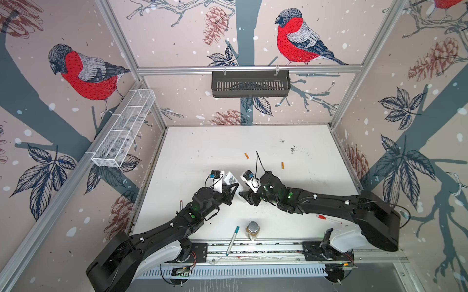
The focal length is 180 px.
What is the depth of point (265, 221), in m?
0.839
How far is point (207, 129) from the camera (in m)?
1.257
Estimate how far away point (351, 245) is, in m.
0.562
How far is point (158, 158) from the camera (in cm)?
109.2
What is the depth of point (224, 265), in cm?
72.2
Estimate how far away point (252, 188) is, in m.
0.718
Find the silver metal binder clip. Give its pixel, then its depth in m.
(253, 228), 0.707 m
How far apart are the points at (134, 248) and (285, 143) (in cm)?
93.0
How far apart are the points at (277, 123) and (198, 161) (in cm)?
62.2
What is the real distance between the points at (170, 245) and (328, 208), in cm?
52.7
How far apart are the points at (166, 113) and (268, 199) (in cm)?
92.1
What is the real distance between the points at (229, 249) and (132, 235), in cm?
43.2
